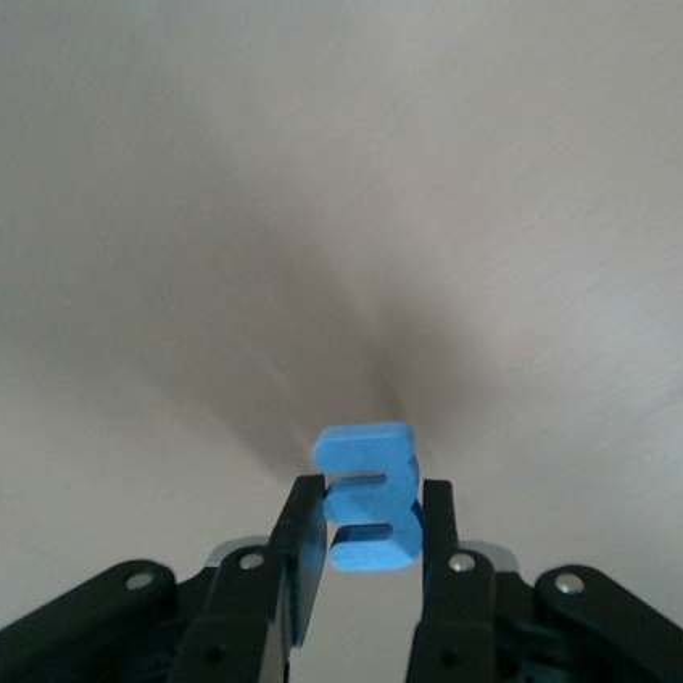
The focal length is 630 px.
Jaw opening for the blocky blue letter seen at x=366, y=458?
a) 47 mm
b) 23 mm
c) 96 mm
b) 23 mm

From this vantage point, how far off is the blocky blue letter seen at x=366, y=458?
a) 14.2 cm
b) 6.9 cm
a) 14.2 cm

